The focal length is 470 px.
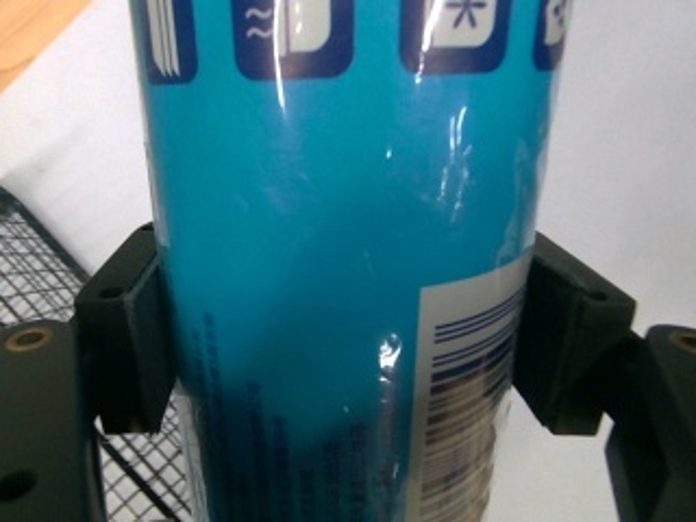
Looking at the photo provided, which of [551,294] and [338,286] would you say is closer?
[338,286]

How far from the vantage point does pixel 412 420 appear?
72 mm

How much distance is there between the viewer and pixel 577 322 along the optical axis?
3.11 inches

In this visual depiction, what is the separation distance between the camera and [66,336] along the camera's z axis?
2.69 inches

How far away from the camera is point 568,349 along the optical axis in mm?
81

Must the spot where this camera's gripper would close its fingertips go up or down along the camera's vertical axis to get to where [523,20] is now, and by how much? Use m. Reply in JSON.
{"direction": "up", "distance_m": 0.025}

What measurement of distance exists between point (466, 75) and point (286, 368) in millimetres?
46

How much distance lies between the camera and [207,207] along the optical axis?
0.064 meters

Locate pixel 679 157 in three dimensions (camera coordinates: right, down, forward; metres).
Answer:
(0.197, -0.062, 0.301)

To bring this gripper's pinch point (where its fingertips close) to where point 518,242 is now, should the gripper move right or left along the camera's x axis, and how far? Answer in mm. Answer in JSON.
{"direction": "right", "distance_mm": 31}

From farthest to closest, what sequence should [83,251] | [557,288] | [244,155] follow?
[83,251], [557,288], [244,155]

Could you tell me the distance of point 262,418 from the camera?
7.1 cm

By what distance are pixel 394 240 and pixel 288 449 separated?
36 mm

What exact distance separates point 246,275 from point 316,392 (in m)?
0.020

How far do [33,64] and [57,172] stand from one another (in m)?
0.072

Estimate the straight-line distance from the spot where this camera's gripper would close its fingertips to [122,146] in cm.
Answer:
22.5

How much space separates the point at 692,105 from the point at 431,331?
320 mm

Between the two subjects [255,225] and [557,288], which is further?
[557,288]

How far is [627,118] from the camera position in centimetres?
29.9

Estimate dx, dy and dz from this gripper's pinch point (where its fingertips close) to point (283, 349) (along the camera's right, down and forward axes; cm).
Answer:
(-0.3, 1.7, -4.1)

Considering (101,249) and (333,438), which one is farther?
(101,249)

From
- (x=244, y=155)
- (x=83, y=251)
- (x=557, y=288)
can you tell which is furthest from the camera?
(x=83, y=251)

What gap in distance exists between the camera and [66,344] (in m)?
0.067

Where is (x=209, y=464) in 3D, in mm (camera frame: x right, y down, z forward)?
(-23, 34, 78)

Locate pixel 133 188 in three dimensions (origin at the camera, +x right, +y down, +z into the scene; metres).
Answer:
(-0.132, -0.045, 0.278)

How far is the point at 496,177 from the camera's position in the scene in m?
0.066

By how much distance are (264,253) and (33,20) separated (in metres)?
0.327
